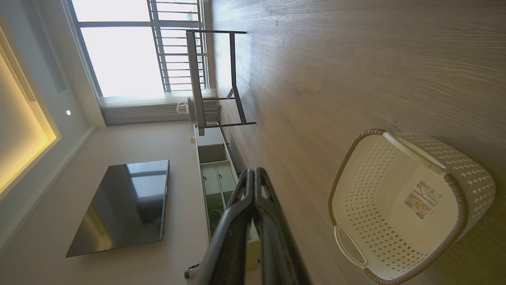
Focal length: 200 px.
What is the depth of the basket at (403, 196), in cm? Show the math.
Physical size ≈ 31.6 cm
Endpoints: (351, 262), (444, 144)
Size in pixels = √((444 − 351)² + (262 − 144)²) = 150 px
Distance from the camera = focal length × physical size ÷ size in pixels = 200 × 31.6 ÷ 150 = 42.1 cm
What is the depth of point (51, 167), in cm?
227.6
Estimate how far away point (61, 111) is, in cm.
253.0
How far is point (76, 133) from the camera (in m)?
2.813
